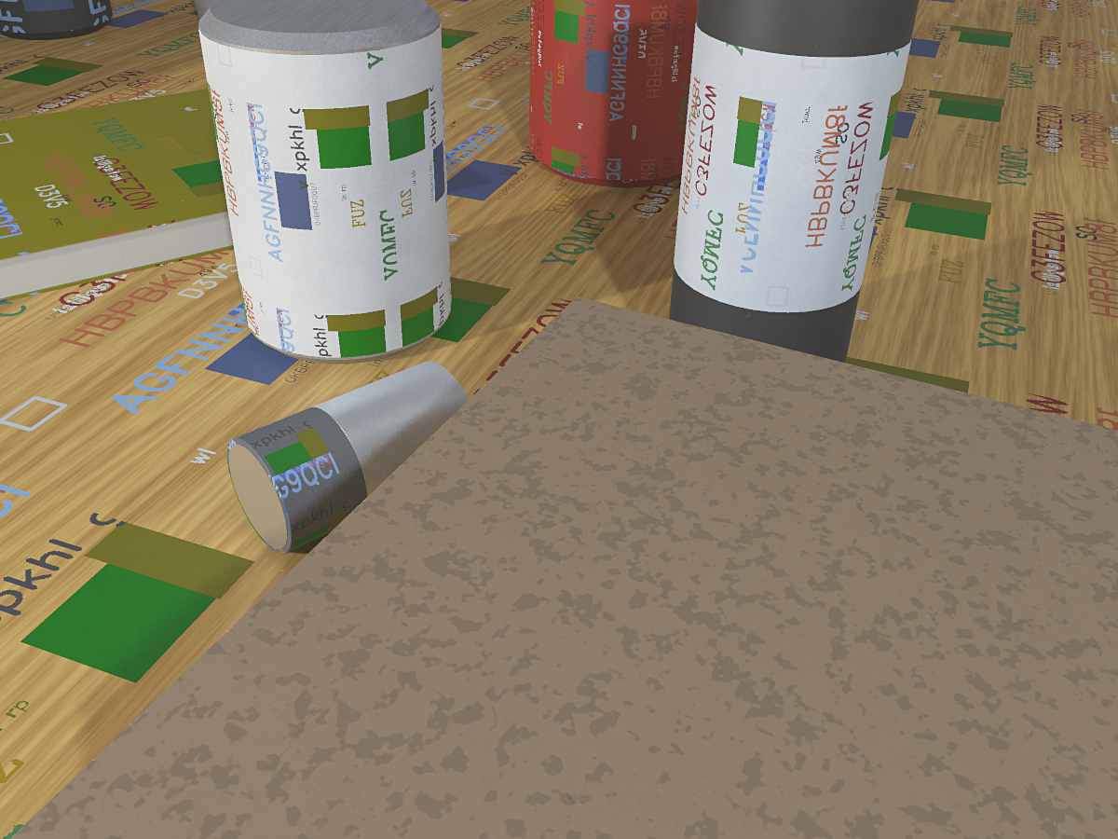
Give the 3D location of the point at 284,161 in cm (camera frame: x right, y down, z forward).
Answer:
(-8.3, -7.8, 32.1)

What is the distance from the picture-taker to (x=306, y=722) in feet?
0.517

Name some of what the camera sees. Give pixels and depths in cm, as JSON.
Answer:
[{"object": "can", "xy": [334, 171], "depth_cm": 32.3}]

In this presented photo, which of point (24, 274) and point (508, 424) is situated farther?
point (24, 274)

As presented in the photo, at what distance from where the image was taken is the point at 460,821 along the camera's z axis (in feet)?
0.474

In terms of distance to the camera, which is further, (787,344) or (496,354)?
(496,354)

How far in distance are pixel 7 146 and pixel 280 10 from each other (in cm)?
22.6

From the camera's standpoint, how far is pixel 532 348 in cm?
25.0

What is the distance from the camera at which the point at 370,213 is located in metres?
0.334

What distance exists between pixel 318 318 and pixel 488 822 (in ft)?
0.770

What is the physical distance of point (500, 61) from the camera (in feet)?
2.203

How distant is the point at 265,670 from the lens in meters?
0.166

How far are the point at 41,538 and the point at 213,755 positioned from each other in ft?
0.534

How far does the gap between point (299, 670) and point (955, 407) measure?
150 millimetres

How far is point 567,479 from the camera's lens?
0.208m

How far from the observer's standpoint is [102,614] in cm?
26.4

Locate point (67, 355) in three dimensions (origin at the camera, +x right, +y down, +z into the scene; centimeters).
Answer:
(-16.9, -2.2, 36.5)
